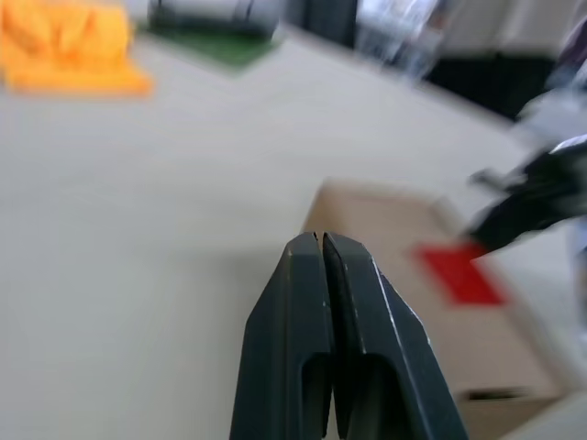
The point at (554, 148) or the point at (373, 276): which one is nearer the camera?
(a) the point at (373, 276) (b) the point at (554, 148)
(a) the point at (373, 276)
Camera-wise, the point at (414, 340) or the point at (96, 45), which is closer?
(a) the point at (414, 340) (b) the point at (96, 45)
(a) the point at (414, 340)
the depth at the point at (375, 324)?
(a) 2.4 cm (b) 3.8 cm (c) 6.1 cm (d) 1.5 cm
(c) 6.1 cm
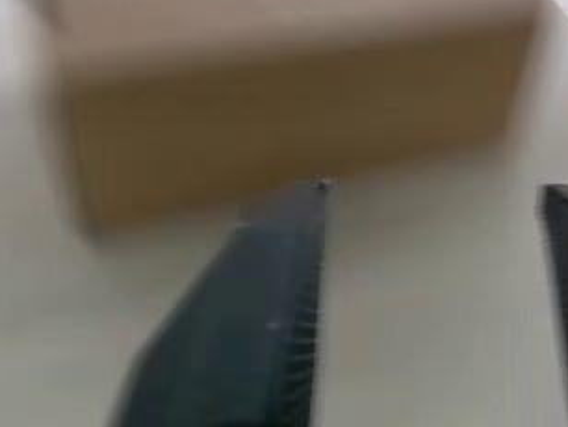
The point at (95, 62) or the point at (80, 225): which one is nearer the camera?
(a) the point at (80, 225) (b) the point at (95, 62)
(b) the point at (95, 62)
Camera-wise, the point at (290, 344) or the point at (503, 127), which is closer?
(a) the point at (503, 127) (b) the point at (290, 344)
(b) the point at (290, 344)
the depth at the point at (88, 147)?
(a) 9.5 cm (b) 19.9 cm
(b) 19.9 cm
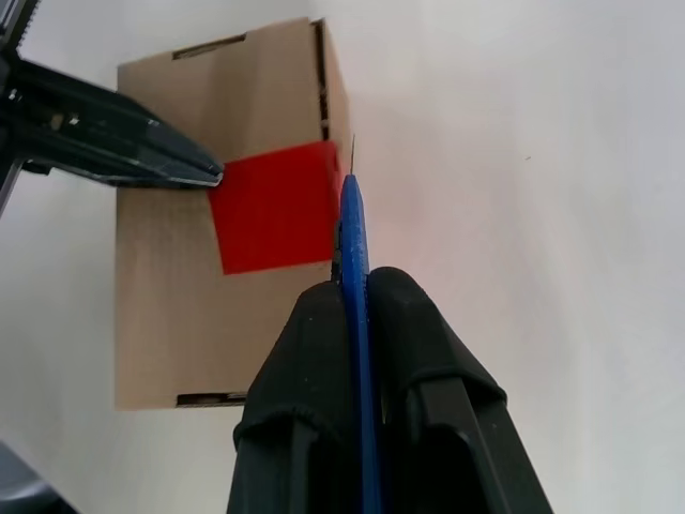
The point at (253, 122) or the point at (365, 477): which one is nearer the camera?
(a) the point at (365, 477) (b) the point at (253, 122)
(a) the point at (365, 477)
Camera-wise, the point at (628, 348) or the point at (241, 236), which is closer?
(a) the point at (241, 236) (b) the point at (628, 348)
(a) the point at (241, 236)
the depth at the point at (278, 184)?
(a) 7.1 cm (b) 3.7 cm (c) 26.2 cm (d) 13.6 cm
(d) 13.6 cm
